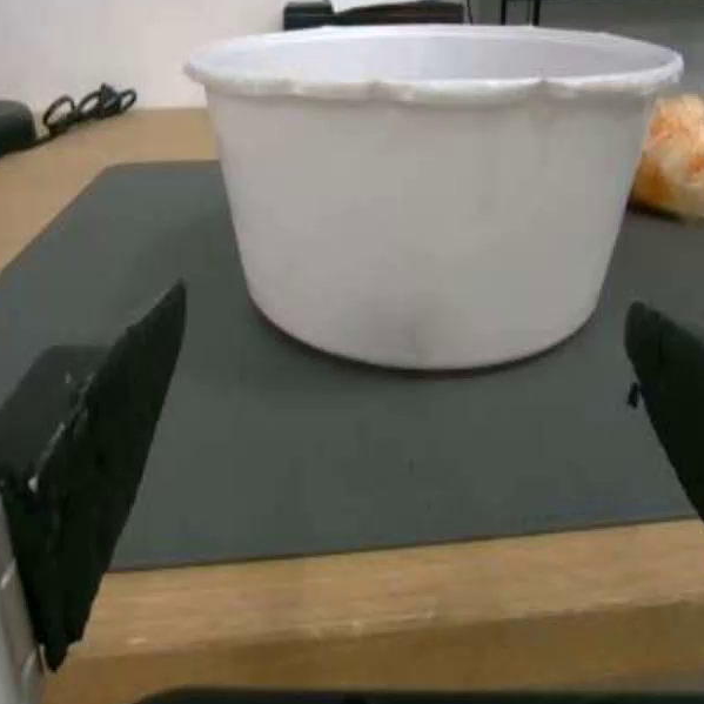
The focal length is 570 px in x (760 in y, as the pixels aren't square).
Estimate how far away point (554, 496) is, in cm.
19.5
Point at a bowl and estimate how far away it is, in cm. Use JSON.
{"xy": [431, 187], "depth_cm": 20.8}
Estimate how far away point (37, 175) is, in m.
0.50
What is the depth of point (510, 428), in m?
0.22
